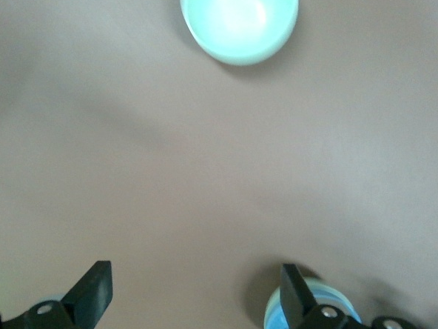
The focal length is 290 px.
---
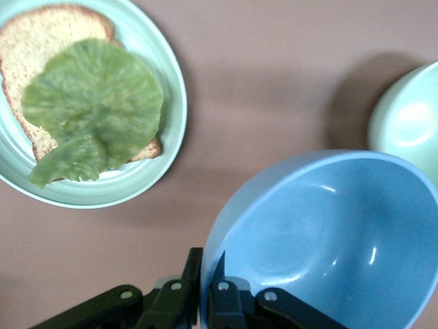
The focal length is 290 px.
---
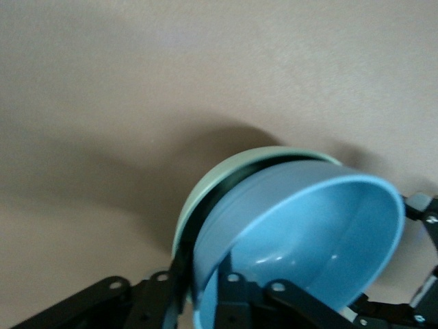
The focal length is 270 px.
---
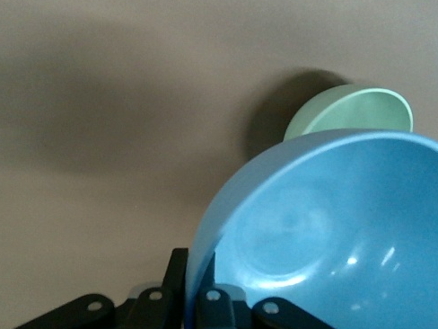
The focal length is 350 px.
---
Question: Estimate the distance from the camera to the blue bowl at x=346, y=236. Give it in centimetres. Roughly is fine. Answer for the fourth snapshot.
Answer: 20 cm

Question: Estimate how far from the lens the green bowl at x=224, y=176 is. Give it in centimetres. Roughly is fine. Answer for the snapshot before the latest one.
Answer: 15 cm

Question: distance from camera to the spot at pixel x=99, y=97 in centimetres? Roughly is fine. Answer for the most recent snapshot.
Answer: 29 cm

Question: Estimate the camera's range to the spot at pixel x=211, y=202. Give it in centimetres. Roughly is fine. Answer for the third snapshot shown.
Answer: 17 cm

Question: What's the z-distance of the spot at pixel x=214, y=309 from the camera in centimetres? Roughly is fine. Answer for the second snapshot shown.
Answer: 10 cm

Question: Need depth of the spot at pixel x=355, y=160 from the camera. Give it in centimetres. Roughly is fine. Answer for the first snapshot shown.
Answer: 42 cm

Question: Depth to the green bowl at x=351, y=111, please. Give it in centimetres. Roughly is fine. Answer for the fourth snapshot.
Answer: 33 cm

